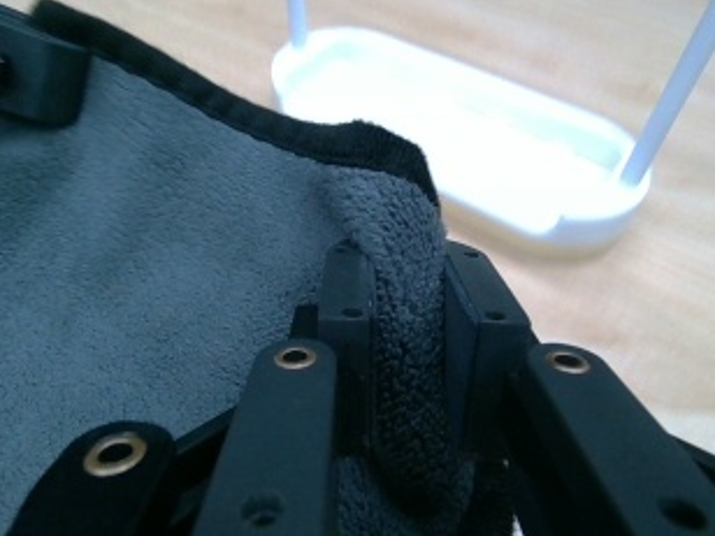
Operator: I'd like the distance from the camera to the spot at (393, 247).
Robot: 3.8 in.
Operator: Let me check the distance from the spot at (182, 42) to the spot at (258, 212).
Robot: 8.8 in.
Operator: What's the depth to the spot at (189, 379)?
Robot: 4.2 in.
